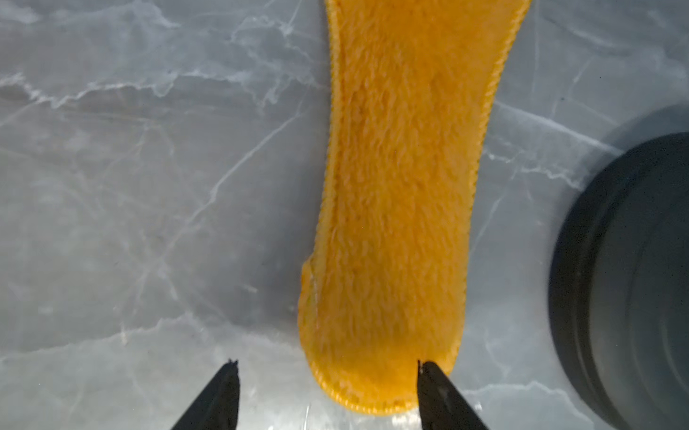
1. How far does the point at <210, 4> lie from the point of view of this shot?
4.2 in
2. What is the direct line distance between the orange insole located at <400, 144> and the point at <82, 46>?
4.5 in
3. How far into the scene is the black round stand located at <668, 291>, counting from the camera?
4.6 in
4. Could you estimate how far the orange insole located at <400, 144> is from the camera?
4.2 in
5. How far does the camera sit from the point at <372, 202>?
4.2 in
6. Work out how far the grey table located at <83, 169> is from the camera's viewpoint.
4.2 in
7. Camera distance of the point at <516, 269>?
5.0 in
